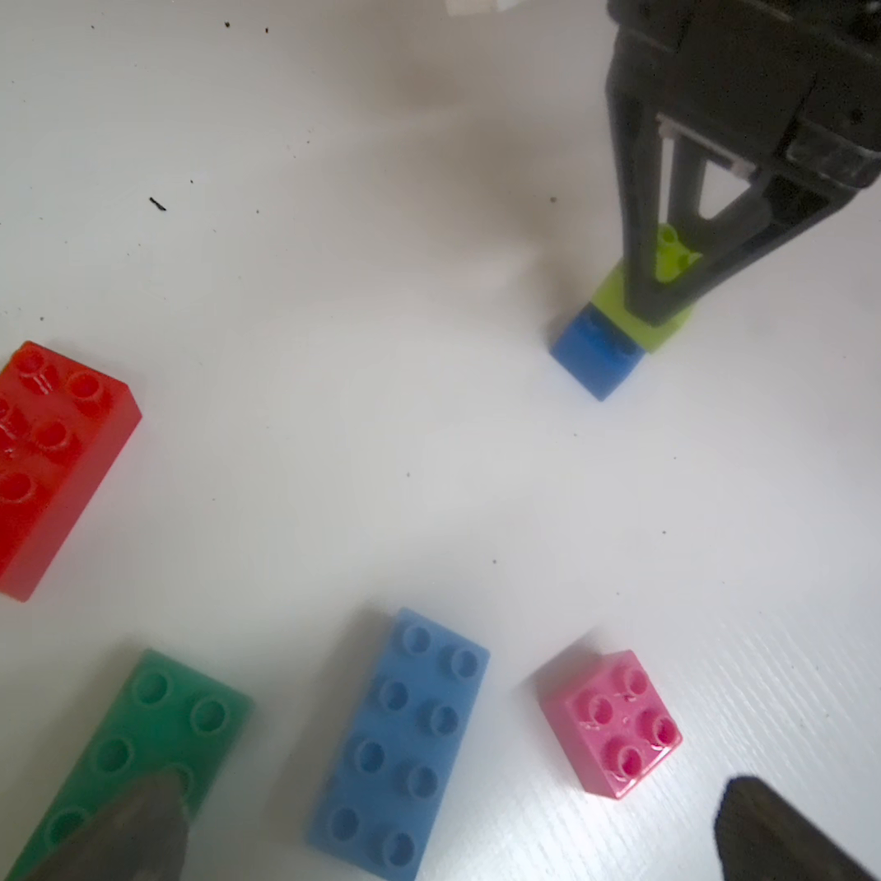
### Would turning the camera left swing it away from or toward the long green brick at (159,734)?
Toward

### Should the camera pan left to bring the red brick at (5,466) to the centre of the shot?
Yes

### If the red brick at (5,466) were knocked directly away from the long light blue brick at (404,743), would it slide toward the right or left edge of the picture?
Left

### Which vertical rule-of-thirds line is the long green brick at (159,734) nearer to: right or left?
Left

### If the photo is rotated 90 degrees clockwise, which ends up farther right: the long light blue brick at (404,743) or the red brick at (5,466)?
The red brick

